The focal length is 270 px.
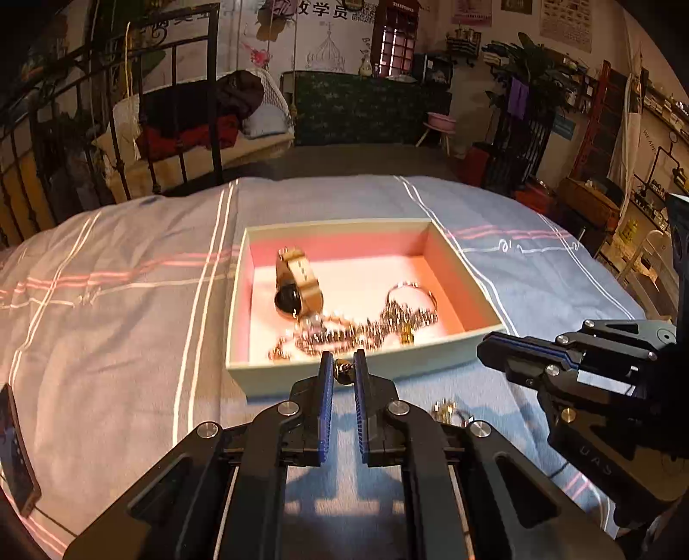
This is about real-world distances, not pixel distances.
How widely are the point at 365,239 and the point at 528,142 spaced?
2.719 meters

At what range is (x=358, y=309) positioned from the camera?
0.244 meters

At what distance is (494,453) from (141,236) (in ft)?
1.497

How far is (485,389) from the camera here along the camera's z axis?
19.0 centimetres

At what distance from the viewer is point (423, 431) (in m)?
0.068

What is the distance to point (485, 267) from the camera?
30.7 centimetres

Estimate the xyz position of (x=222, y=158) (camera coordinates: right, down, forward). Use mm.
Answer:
(-613, -665, 1113)

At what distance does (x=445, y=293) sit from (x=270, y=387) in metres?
0.195

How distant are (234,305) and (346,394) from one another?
0.343 feet

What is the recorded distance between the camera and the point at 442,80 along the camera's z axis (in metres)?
2.265

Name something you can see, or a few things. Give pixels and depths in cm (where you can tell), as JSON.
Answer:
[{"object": "dark patterned cabinet", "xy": [370, 112], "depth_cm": 217.1}, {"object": "bed", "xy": [128, 275], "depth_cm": 25.7}, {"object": "pink stool", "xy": [439, 122], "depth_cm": 224.2}, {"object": "red-framed window", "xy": [394, 43]}, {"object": "leafy plant", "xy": [534, 69]}]

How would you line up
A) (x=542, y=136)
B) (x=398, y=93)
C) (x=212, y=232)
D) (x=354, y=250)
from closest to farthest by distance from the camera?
(x=354, y=250) < (x=212, y=232) < (x=542, y=136) < (x=398, y=93)

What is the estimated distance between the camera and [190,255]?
0.292 m

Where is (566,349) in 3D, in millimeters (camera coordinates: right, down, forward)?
(116, 31, 99)

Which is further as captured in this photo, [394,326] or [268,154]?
[268,154]

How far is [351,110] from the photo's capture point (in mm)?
2083

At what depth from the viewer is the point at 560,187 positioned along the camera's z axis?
1.455 metres

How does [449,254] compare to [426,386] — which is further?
[449,254]
